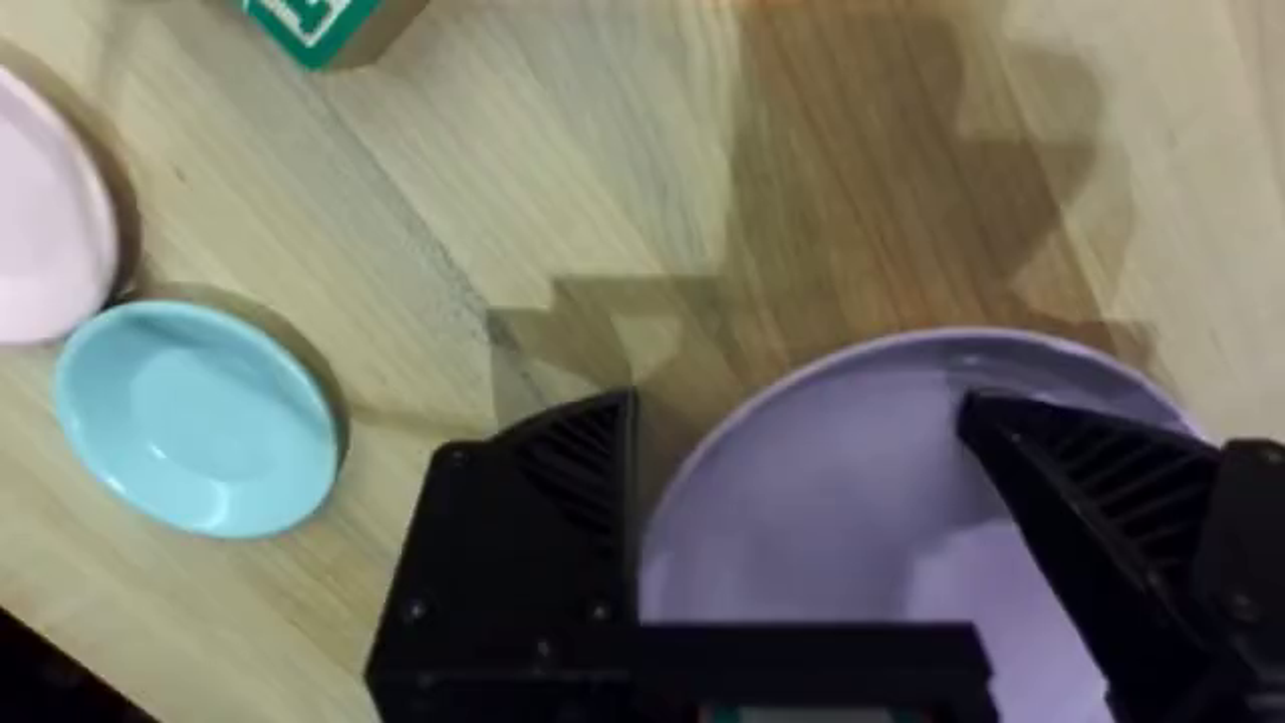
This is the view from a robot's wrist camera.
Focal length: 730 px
**In the real world, how wide is the plate seen at (193, 408)? Use centimetres. Roughly is fine.**
8

**depth from camera for the plate seen at (193, 408)
Use centimetres. Roughly is fine.**
22

